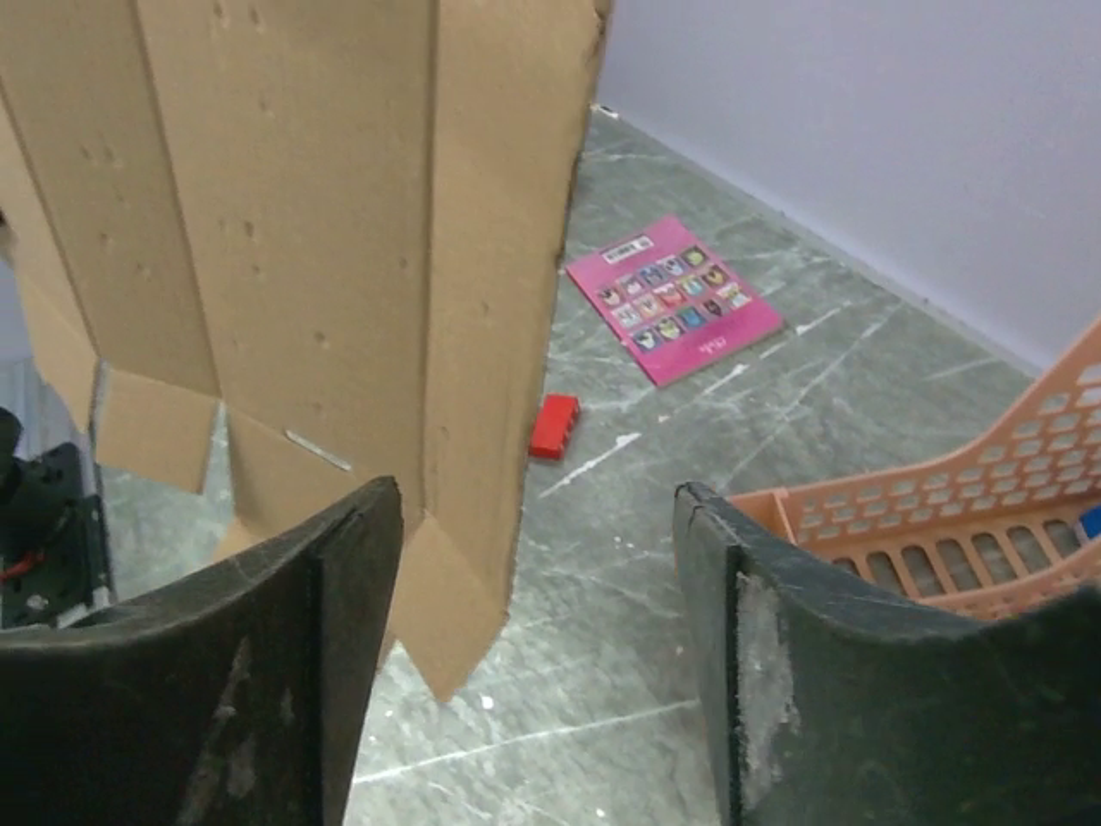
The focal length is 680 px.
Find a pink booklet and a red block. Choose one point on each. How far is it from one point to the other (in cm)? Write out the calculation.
Pink booklet: at (678, 308), depth ~ 64.0 cm
Red block: at (559, 412), depth ~ 57.6 cm
Offset in the image plane ~ 14.8 cm
Depth offset = 64.0 - 57.6 = 6.4 cm
Distance = sqrt(offset in the image plane**2 + depth offset**2) = sqrt(14.8**2 + 6.4**2) = 16.1 cm
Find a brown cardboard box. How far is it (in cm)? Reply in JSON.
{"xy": [284, 210], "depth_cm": 18.2}
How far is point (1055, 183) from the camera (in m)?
0.457
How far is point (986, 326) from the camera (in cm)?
56.3
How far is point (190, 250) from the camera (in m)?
0.204
